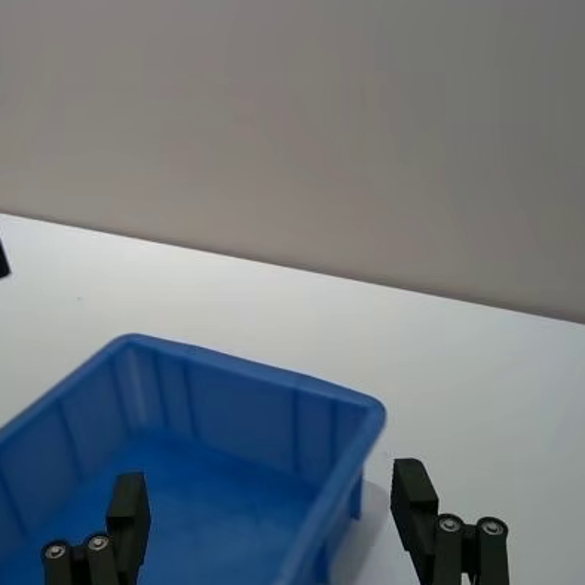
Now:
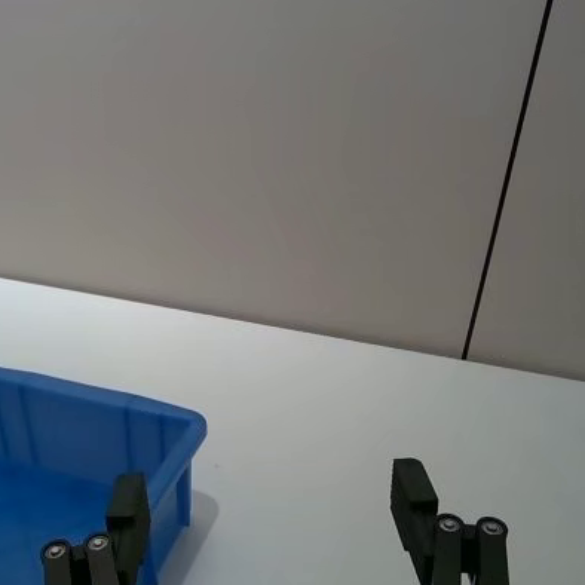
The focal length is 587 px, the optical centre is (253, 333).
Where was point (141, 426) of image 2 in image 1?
[311, 410]
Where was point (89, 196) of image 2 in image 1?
[244, 157]
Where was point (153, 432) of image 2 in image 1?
[324, 417]
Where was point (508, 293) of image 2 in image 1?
out of view
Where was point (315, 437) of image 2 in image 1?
[498, 427]
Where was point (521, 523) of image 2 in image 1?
out of view
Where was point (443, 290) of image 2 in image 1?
out of view
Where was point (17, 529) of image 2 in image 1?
[180, 507]
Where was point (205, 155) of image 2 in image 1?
[373, 106]
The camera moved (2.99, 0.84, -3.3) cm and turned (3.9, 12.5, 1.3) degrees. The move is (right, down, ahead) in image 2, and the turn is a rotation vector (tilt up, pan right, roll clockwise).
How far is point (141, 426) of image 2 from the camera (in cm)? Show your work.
Match in image 1: (311, 410)
Lens distortion: small
With the camera's turn undone = (311, 410) rotated by (-3.9, -12.5, -1.3) degrees = (185, 452)
Disparity in x = 185 − 141 = 44 px
Pixels from centre = 185 − 253 = -68 px
Depth = (focal length × move right − pixels from centre × move ahead) ÷ disparity = (587 × 2.99 − (-68) × (-3.3)) ÷ 44 = (1755.13 − 224.4) ÷ 44 = 1530.73 ÷ 44 = 34.8 cm
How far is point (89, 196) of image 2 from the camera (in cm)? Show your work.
Match in image 1: (244, 157)
Lens distortion: small
With the camera's turn undone = (244, 157) rotated by (-3.9, -12.5, -1.3) degrees = (111, 197)
Disparity in x = 111 − 89 = 22 px
Pixels from centre = 111 − 253 = -142 px
Depth = (focal length × move right − pixels from centre × move ahead) ÷ disparity = (587 × 2.99 − (-142) × (-3.3)) ÷ 22 = (1755.13 − 468.6) ÷ 22 = 1286.53 ÷ 22 = 58.5 cm
